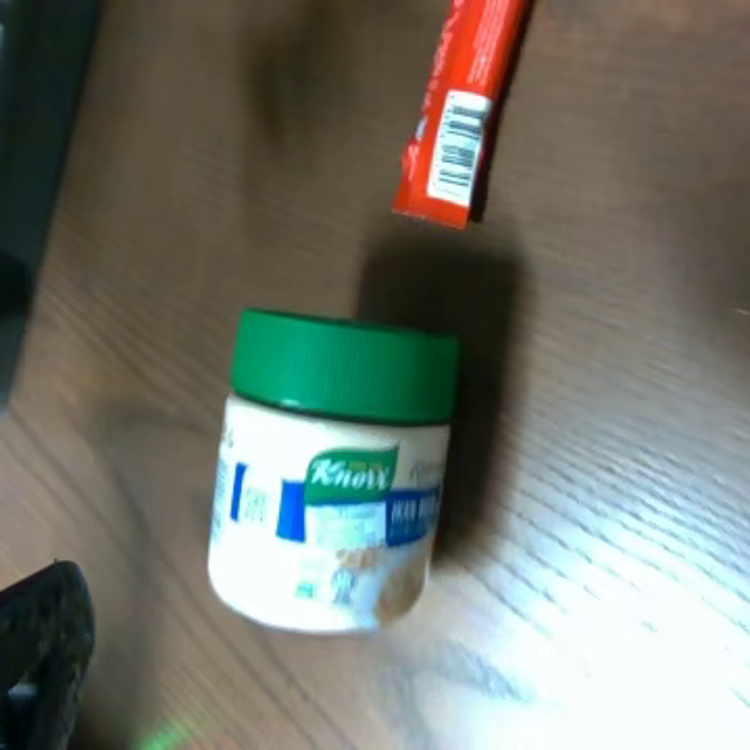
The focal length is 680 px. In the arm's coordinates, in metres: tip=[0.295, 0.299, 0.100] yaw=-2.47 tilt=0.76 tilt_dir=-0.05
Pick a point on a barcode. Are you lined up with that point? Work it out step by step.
Barcode: pixel (459, 138)
Spot straight below the gripper: (654, 516)
Gap right in the image ≈ -0.054 m
Gap up in the image ≈ 0.112 m
Image right, in the arm's axes = (cos(yaw), sin(yaw)) = (cos(-2.47), sin(-2.47)) = (-0.783, -0.622)
Image up, in the arm's axes = (-sin(yaw), cos(yaw)) = (0.622, -0.783)
Move = gap right * image right + gap up * image up = -0.054 * (-0.783, -0.622) + 0.112 * (0.622, -0.783) = (0.112, -0.054) m
Goal = tip + move = (0.295, 0.299) + (0.112, -0.054) = (0.407, 0.245) m
Length of the move = sqrt(0.112^2 + (-0.054)^2) = 0.124 m
Lined up (within 0.02 m)? 0.124 >= 0.02, so no
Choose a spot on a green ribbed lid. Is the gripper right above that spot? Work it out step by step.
Green ribbed lid: pixel (338, 367)
Spot straight below the gripper: (654, 516)
Gap right in the image ≈ -0.061 m
Gap up in the image ≈ 0.039 m
Image right, in the arm's axes = (cos(yaw), sin(yaw)) = (cos(-2.47), sin(-2.47)) = (-0.783, -0.622)
Image up, in the arm's axes = (-sin(yaw), cos(yaw)) = (0.622, -0.783)
Move = gap right * image right + gap up * image up = -0.061 * (-0.783, -0.622) + 0.039 * (0.622, -0.783) = (0.072, 0.007) m
Goal = tip + move = (0.295, 0.299) + (0.072, 0.007) = (0.367, 0.306) m
Length of the move = sqrt(0.072^2 + 0.007^2) = 0.072 m
Lined up (within 0.02 m)? 0.072 >= 0.02, so no
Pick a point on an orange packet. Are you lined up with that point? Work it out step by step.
Orange packet: pixel (473, 55)
Spot straight below the gripper: (654, 516)
Gap right in the image ≈ -0.048 m
Gap up in the image ≈ 0.136 m
Image right, in the arm's axes = (cos(yaw), sin(yaw)) = (cos(-2.47), sin(-2.47)) = (-0.783, -0.622)
Image up, in the arm's axes = (-sin(yaw), cos(yaw)) = (0.622, -0.783)
Move = gap right * image right + gap up * image up = -0.048 * (-0.783, -0.622) + 0.136 * (0.622, -0.783) = (0.122, -0.077) m
Goal = tip + move = (0.295, 0.299) + (0.122, -0.077) = (0.417, 0.222) m
Length of the move = sqrt(0.122^2 + (-0.077)^2) = 0.144 m
Lined up (within 0.02 m)? 0.144 >= 0.02, so no
